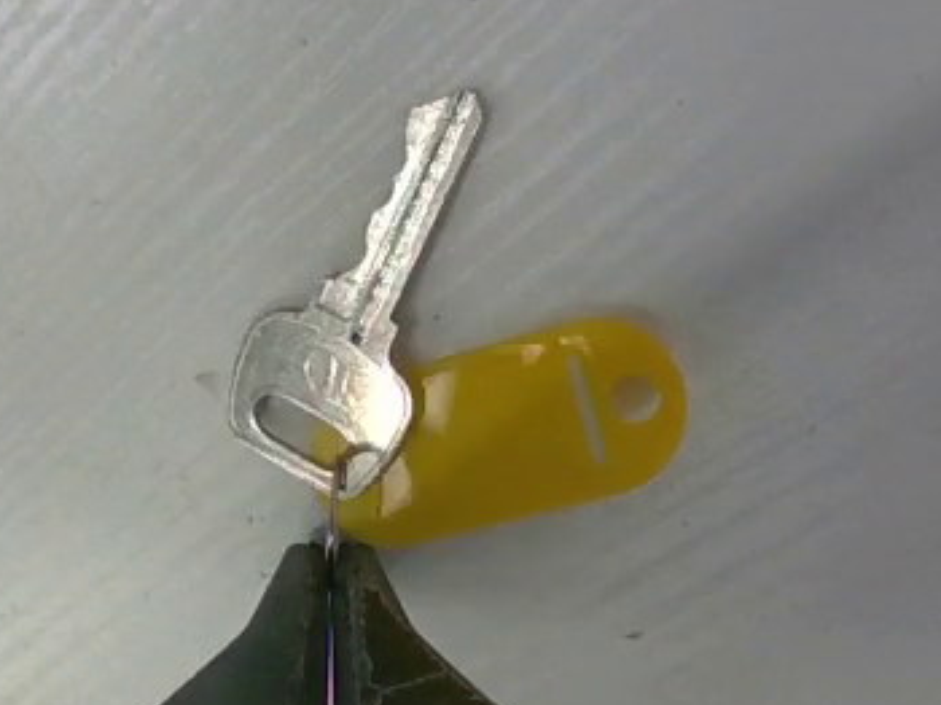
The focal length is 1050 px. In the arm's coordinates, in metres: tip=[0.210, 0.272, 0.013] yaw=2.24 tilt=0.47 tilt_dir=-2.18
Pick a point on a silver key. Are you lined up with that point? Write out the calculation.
Silver key: pixel (321, 359)
Going straight down, the gripper lands at: (335, 556)
Gap right in the image ≈ -0.002 m
Gap up in the image ≈ 0.032 m
Image right, in the arm's axes = (cos(yaw), sin(yaw)) = (cos(2.24), sin(2.24)) = (-0.620, 0.784)
Image up, in the arm's axes = (-sin(yaw), cos(yaw)) = (-0.784, -0.620)
Move = gap right × image right + gap up × image up = -0.002 × (-0.620, 0.784) + 0.032 × (-0.784, -0.620) = (-0.024, -0.021) m
New position = tip + move = (0.210, 0.272) + (-0.024, -0.021) = (0.186, 0.251) m
Distance to move = √((-0.024)² + (-0.021)²) = 0.032 m
Lined up (within 0.02 m)? 0.032 ≥ 0.02, so no
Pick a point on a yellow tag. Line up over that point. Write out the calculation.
Yellow tag: pixel (557, 415)
Going straight down, the gripper lands at: (335, 556)
Gap right in the image ≈ 0.029 m
Gap up in the image ≈ 0.025 m
Image right, in the arm's axes = (cos(yaw), sin(yaw)) = (cos(2.24), sin(2.24)) = (-0.620, 0.784)
Image up, in the arm's axes = (-sin(yaw), cos(yaw)) = (-0.784, -0.620)
Move = gap right × image right + gap up × image up = 0.029 × (-0.620, 0.784) + 0.025 × (-0.784, -0.620) = (-0.038, 0.007) m
New position = tip + move = (0.210, 0.272) + (-0.038, 0.007) = (0.172, 0.279) m
Distance to move = √((-0.038)² + 0.007²) = 0.039 m
Lined up already (within 0.02 m)? 0.039 ≥ 0.02, so no
